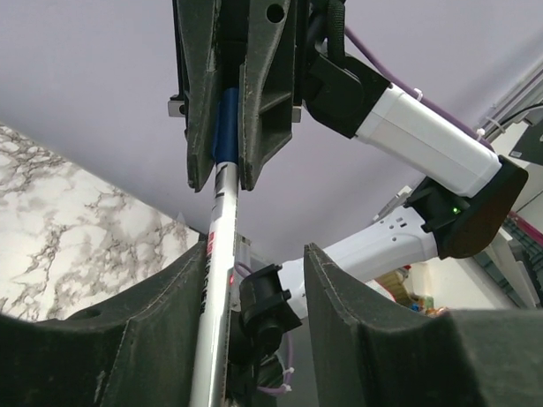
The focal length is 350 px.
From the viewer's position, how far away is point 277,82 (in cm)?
18.2

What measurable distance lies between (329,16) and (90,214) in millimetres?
459

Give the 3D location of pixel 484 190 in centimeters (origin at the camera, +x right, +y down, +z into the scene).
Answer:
(22.9, -1.4, 36.8)

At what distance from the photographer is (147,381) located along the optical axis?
0.230 ft

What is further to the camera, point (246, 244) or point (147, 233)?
point (246, 244)

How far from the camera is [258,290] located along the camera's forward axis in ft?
1.485

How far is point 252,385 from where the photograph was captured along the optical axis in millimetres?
479

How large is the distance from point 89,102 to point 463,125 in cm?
58.3

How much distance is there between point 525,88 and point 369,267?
497mm

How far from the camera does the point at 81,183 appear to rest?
0.579 m

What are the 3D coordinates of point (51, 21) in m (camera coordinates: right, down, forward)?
(-0.345, -0.285, 0.541)

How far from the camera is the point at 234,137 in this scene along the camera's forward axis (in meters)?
0.148

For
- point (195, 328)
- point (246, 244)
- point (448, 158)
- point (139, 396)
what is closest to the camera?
point (139, 396)

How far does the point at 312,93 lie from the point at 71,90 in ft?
1.671

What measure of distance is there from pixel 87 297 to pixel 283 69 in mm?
391

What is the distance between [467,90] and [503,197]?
37.1cm

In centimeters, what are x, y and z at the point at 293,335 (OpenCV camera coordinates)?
(4.1, 24.6, 63.8)

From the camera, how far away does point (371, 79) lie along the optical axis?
284 millimetres

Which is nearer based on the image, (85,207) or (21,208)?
(21,208)

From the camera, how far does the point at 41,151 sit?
22.61 inches

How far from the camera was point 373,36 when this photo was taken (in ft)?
1.922

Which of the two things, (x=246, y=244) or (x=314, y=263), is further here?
(x=246, y=244)

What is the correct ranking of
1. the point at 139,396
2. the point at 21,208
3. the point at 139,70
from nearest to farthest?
the point at 139,396 → the point at 21,208 → the point at 139,70
